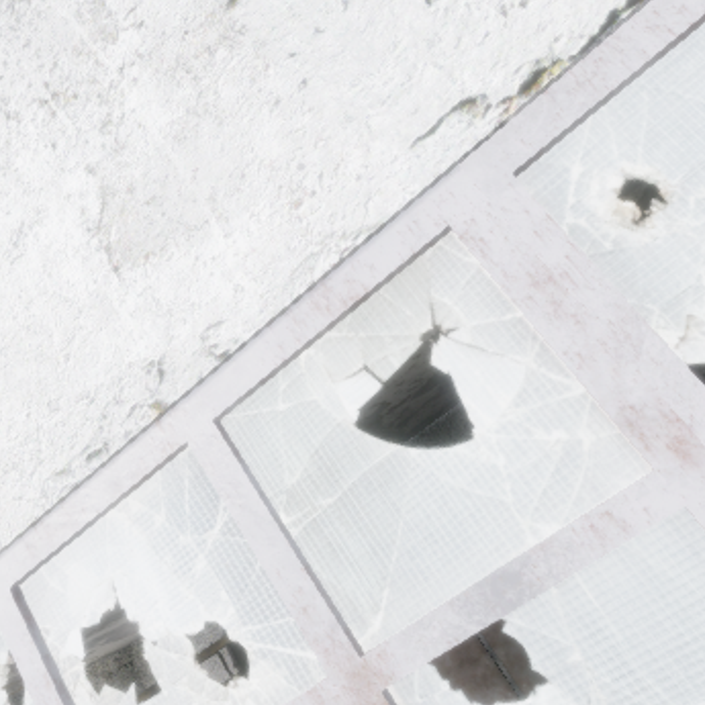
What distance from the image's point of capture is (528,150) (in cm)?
235

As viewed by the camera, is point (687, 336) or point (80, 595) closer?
point (80, 595)

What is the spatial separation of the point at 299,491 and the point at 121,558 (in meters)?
5.94

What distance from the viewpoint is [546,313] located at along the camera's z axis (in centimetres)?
225

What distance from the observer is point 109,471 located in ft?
8.81

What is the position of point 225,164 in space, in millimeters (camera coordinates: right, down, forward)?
(-522, -754, 2663)

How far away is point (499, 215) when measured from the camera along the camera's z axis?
2.34 meters

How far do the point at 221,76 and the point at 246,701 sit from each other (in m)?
14.7

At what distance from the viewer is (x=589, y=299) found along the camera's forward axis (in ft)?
7.28

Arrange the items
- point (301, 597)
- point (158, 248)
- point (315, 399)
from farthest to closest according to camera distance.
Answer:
1. point (315, 399)
2. point (158, 248)
3. point (301, 597)

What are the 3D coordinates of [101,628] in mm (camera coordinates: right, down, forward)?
(-6785, 7450, 16581)

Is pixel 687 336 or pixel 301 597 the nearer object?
pixel 301 597

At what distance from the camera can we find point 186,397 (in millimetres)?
2619

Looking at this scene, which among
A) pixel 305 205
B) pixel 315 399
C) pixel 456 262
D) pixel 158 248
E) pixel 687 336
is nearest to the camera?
pixel 305 205

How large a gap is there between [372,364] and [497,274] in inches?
342

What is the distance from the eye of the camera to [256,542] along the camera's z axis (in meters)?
2.45

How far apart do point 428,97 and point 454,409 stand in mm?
18394

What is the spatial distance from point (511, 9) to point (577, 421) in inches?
718

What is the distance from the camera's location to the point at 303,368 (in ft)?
29.7

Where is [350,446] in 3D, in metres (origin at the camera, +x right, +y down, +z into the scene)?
(-0.10, 2.32, 15.87)

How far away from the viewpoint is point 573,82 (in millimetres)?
2333

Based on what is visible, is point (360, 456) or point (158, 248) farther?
point (360, 456)

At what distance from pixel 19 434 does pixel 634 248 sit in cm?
1572
